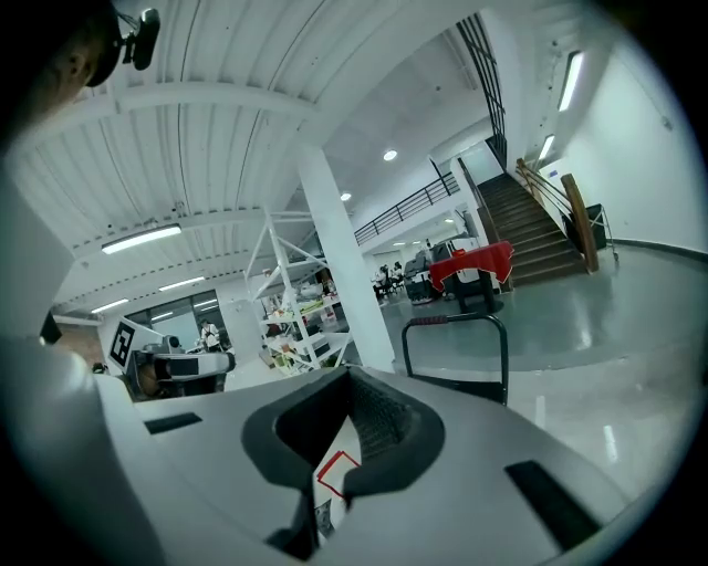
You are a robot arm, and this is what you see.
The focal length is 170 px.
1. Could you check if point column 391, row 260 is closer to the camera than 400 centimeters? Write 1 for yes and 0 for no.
0
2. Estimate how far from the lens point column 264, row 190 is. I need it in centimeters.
217 centimeters
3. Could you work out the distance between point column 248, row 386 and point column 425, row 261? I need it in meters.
4.19 meters
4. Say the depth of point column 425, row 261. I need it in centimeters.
327 centimeters
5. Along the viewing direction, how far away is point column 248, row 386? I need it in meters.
2.48 meters
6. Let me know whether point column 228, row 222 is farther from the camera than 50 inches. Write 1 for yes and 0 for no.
1
